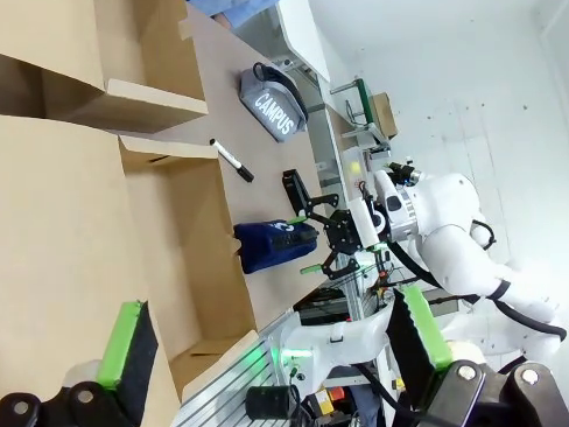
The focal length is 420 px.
| the surface at (110, 155) or the surface at (503, 277) in front | the surface at (110, 155) |
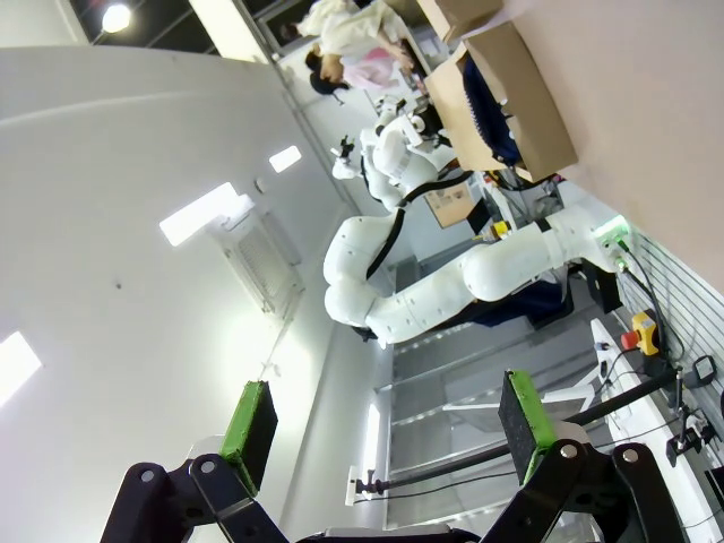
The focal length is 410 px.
| the surface at (137, 354) or the surface at (619, 389) in front | the surface at (619, 389) |
